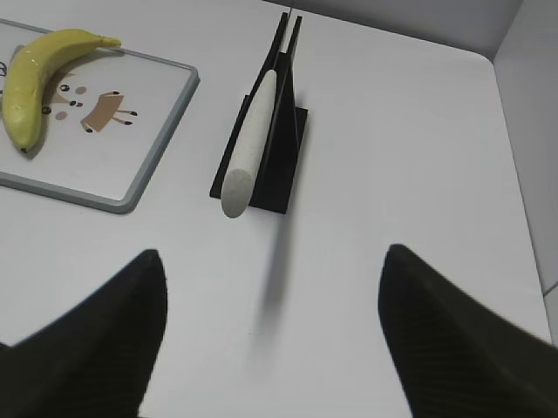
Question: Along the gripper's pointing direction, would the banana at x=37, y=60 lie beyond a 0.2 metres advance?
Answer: Yes

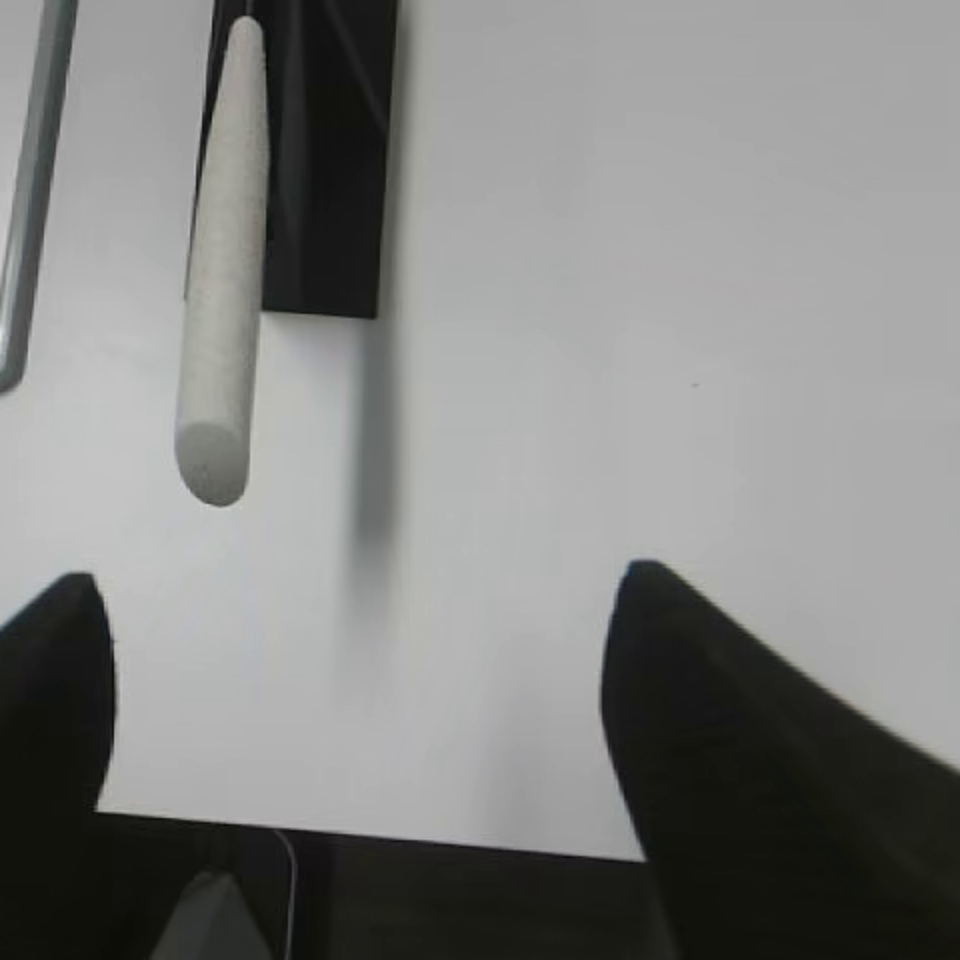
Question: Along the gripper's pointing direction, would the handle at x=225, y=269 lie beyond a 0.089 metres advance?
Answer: Yes

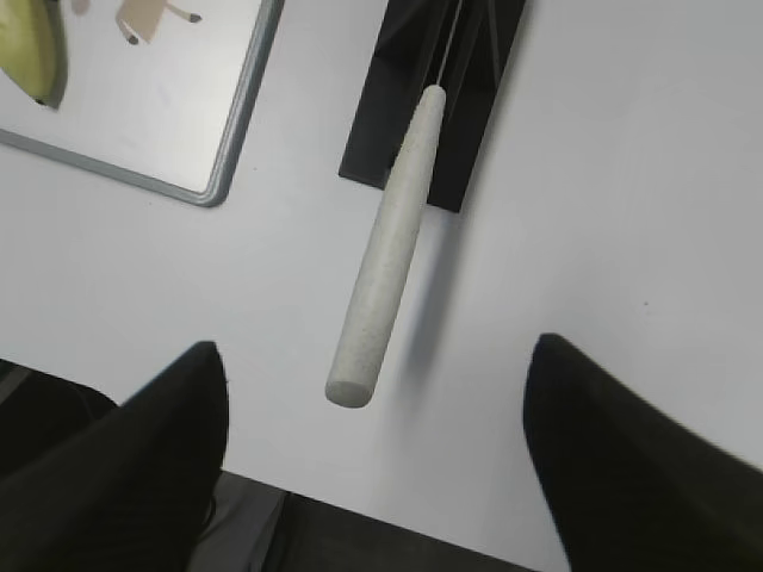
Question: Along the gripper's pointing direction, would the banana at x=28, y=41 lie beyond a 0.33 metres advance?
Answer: No

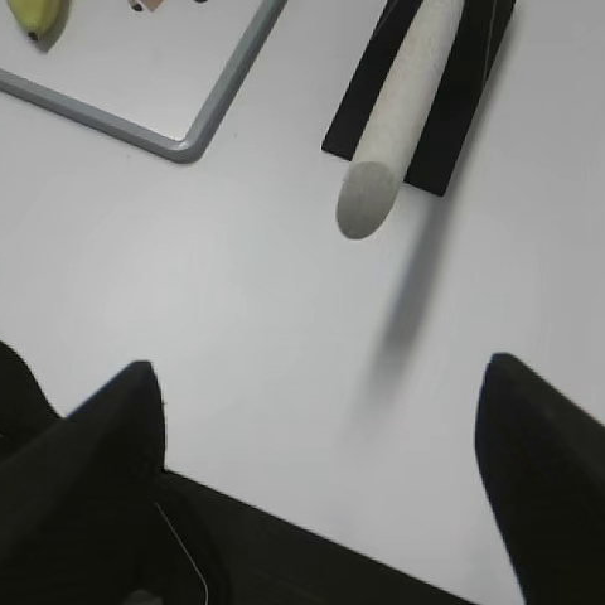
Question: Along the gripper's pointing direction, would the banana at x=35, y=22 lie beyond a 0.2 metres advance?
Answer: Yes

